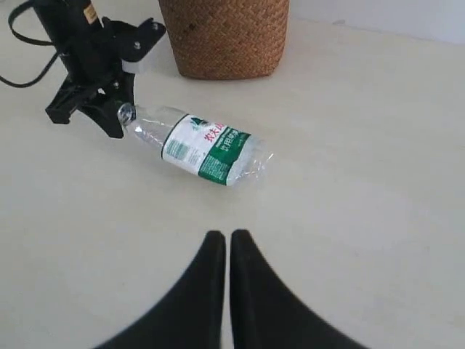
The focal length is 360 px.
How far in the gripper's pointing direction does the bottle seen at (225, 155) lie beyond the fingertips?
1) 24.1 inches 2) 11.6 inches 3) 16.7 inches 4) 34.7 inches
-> 2) 11.6 inches
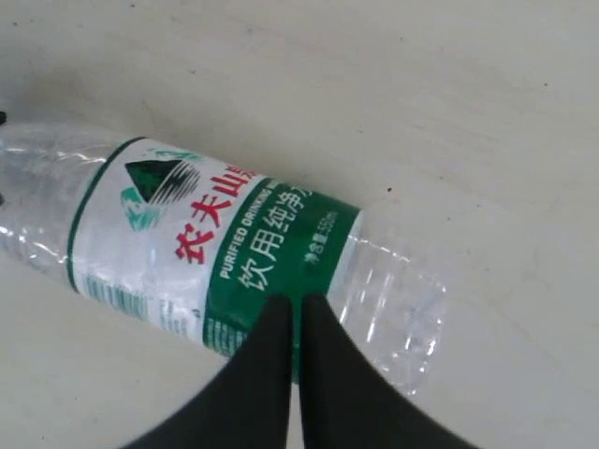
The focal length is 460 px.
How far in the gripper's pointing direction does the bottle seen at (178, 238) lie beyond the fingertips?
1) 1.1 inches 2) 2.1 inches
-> 2) 2.1 inches
